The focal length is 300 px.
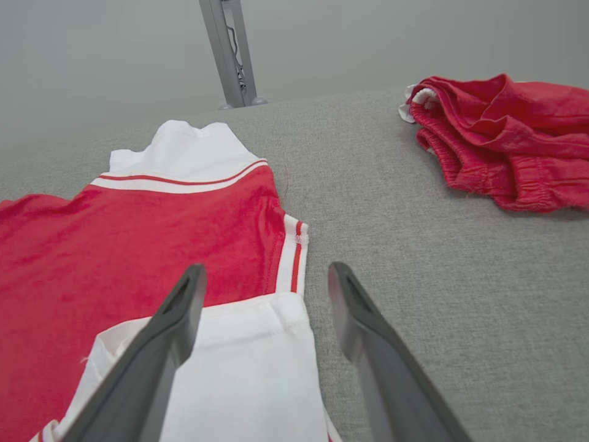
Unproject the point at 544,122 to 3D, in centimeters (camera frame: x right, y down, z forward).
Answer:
(15.6, -6.1, 20.5)

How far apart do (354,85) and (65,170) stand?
54.4cm

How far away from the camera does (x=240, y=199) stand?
0.712 ft

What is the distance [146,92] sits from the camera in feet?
2.052

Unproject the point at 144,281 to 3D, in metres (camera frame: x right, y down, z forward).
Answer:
(-0.097, 0.039, 0.185)

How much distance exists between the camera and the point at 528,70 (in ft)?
2.031

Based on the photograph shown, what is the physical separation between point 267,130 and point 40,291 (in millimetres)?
240

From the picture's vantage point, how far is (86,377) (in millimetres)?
133

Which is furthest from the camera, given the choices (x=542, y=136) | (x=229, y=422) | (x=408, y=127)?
(x=408, y=127)

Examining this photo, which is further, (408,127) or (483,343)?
(408,127)

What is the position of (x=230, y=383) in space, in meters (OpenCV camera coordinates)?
(-0.031, 0.080, 0.141)

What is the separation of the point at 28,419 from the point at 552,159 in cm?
33.8

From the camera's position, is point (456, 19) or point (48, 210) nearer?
point (48, 210)

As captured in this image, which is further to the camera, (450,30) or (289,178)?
(450,30)

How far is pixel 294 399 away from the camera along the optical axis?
0.135 meters

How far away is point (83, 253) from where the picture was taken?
8.08 inches

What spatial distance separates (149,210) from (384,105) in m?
0.256

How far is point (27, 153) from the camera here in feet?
1.131

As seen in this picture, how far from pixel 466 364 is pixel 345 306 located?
4.16 inches

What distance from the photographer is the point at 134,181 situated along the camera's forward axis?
0.788 ft

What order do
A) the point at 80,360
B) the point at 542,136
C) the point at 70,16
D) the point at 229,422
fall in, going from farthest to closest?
1. the point at 70,16
2. the point at 542,136
3. the point at 80,360
4. the point at 229,422

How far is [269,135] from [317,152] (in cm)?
6.0

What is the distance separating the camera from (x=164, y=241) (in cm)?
20.6
